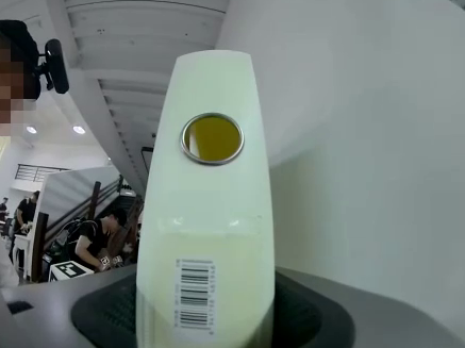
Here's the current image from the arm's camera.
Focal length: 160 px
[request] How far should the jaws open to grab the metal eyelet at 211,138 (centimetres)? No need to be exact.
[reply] Best guess: 4 centimetres.
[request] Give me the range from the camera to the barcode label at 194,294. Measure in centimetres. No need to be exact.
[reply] About 8 centimetres from the camera.
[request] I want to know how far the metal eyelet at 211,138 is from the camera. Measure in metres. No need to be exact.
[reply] The camera is 0.10 metres from the metal eyelet at 211,138.
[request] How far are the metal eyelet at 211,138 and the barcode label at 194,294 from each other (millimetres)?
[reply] roughly 92 millimetres
